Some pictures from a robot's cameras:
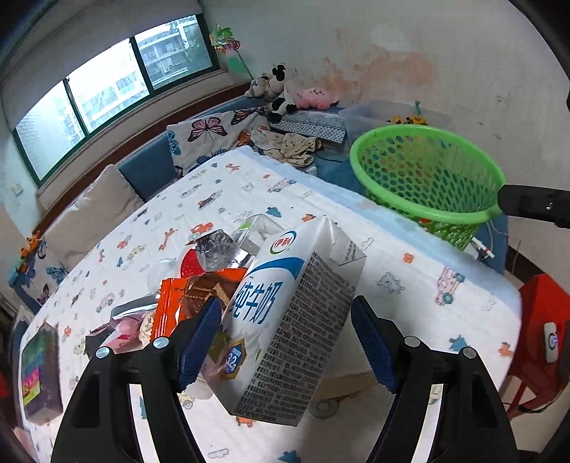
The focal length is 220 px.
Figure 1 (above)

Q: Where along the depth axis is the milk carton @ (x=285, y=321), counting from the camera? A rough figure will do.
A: 9 centimetres.
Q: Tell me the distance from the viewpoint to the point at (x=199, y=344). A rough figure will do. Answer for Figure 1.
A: 8 centimetres.
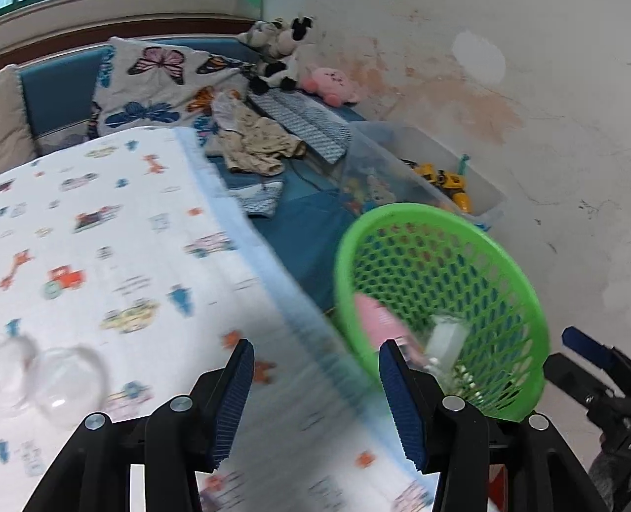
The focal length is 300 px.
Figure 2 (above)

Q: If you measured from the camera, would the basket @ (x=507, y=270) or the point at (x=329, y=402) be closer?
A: The point at (x=329, y=402).
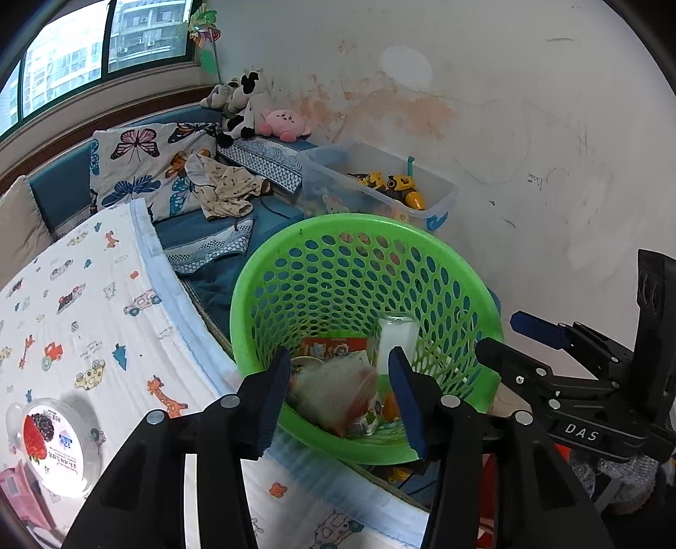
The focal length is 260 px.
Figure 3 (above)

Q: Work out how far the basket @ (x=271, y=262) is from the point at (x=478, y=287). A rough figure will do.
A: 23 centimetres.
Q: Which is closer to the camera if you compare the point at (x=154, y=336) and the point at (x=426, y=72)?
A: The point at (x=154, y=336).
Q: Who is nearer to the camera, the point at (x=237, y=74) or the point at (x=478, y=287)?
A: The point at (x=478, y=287).
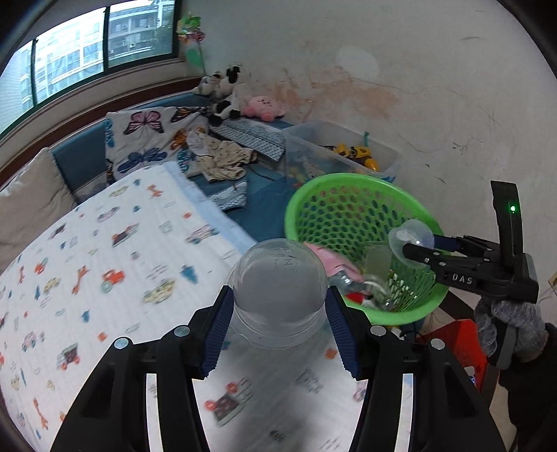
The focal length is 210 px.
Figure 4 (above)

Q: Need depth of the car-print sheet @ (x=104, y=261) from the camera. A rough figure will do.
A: 24 centimetres.
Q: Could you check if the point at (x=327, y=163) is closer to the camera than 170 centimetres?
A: Yes.
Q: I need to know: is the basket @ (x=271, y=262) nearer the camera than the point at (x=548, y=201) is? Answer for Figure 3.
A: Yes.
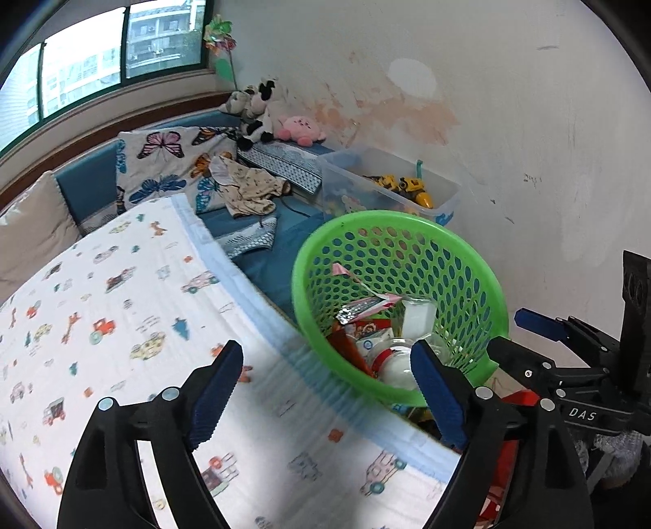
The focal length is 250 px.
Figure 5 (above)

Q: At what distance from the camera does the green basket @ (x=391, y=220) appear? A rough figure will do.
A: 36 centimetres.
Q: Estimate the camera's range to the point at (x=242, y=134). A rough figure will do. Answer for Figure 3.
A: 93 centimetres.
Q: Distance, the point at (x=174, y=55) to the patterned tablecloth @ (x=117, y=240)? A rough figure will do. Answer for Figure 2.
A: 93 centimetres.
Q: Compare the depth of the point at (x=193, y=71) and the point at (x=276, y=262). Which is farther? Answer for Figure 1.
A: The point at (x=193, y=71).
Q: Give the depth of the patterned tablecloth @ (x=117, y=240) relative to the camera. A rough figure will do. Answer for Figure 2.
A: 25 centimetres.
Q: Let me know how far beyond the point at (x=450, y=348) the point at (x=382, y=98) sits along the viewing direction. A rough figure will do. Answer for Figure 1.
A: 68 centimetres.
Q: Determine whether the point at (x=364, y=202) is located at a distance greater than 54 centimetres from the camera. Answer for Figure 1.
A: No.
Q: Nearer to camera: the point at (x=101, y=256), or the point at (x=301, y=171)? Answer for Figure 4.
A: The point at (x=101, y=256).
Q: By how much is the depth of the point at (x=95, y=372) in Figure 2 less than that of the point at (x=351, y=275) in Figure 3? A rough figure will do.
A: 20 centimetres.
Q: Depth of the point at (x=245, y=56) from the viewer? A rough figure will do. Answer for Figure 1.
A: 115 centimetres.
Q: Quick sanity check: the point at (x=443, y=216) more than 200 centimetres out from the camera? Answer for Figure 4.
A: No.
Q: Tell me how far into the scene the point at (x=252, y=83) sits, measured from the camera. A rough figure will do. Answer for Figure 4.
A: 104 centimetres.
